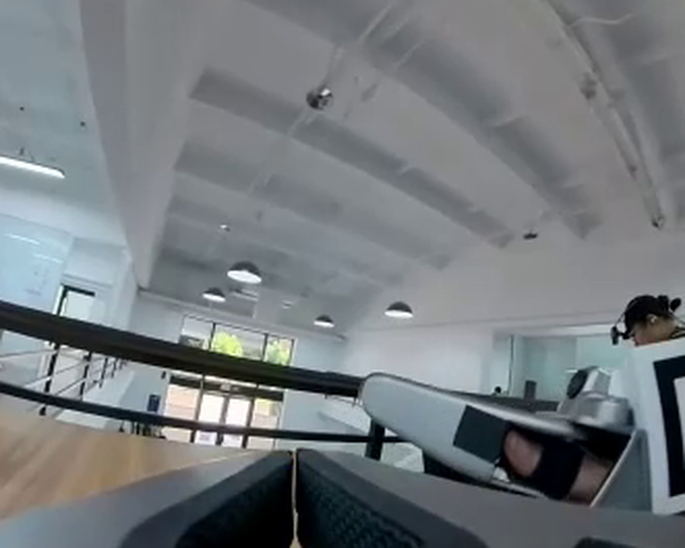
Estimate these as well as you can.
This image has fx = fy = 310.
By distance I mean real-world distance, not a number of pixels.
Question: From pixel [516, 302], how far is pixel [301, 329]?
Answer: 15.6 feet

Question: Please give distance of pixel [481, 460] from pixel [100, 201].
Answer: 21.6 feet

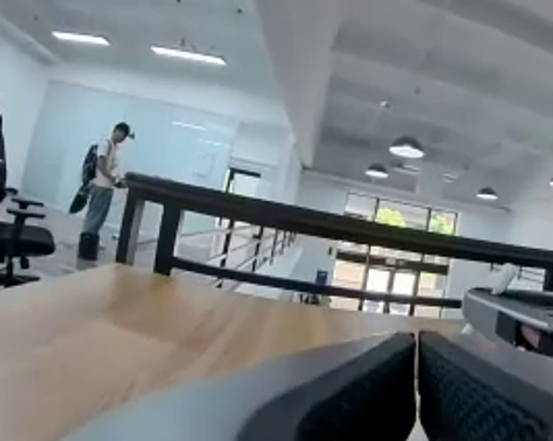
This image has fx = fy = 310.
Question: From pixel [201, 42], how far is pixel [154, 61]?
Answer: 3.8 feet

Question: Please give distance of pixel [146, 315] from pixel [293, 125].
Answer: 14.0 feet

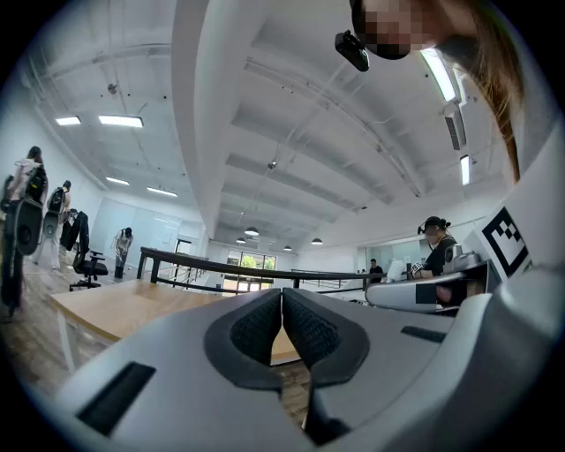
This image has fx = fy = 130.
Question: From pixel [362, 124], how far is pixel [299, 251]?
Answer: 22.0 feet

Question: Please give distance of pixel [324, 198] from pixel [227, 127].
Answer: 13.5 feet

